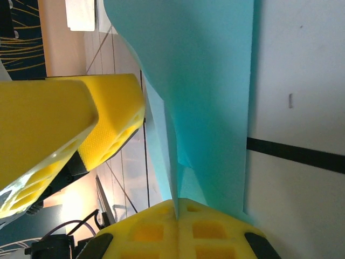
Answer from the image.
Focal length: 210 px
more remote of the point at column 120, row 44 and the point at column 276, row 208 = The point at column 120, row 44.
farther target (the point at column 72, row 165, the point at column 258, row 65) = The point at column 72, row 165.
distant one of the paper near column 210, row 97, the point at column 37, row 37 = The point at column 37, row 37.
